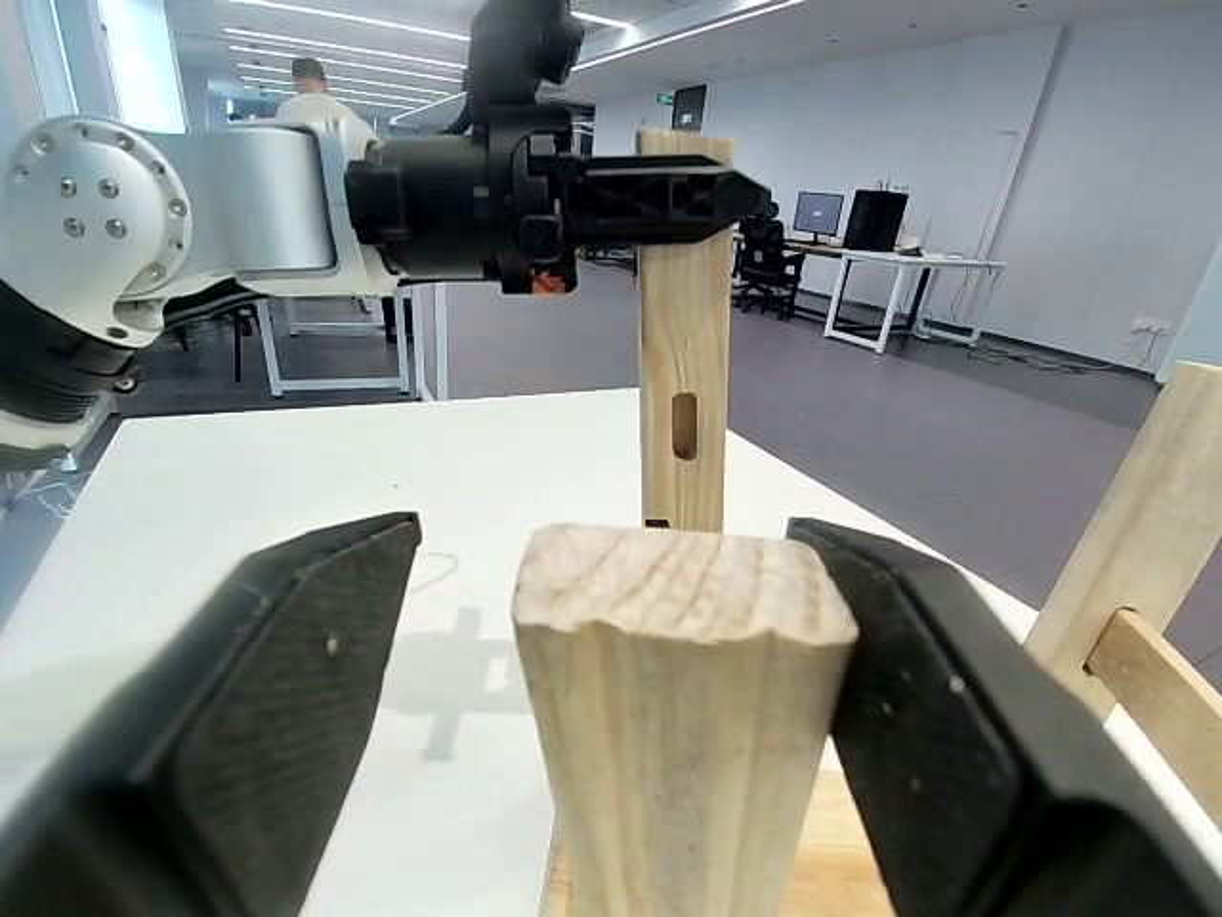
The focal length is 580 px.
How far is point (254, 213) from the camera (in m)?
0.21
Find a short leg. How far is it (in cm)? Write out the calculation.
Pixel: (678, 671)
Edges: (535, 720), (831, 720)
Size in the image = 831 − 535 = 296 px
Physical size ≈ 3.9 cm
Distance = focal length × physical size / size in the image = 580 × 3.9 / 296 = 7.6 cm
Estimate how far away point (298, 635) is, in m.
0.07
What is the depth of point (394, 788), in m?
0.28
